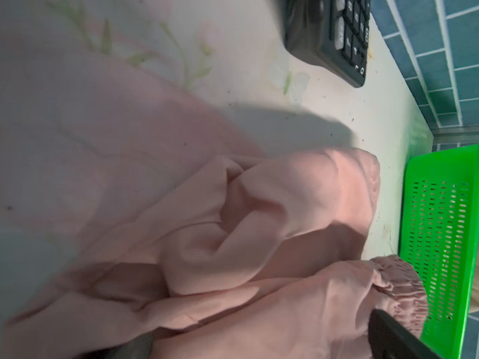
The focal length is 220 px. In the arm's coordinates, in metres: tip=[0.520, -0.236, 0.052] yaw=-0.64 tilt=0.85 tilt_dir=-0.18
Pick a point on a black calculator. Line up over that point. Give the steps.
Black calculator: at (327, 0)
Where the gripper would land: (240, 308)
Offset right in the picture: about 0.072 m
Offset up in the picture: about 0.151 m
Picture right, in the arm's axes = (cos(yaw), sin(yaw)) = (cos(-0.64), sin(-0.64)) = (0.802, -0.597)
Picture up, in the arm's axes = (-sin(yaw), cos(yaw)) = (0.597, 0.802)
Move = offset right * picture right + offset up * picture up = 0.072 * (0.802, -0.597) + 0.151 * (0.597, 0.802) = (0.148, 0.078) m
New position = tip + move = (0.520, -0.236) + (0.148, 0.078) = (0.668, -0.158) m
Distance to move = sqrt(0.148^2 + 0.078^2) = 0.167 m
Already lined up (within 0.02 m)? 0.167 >= 0.02, so no
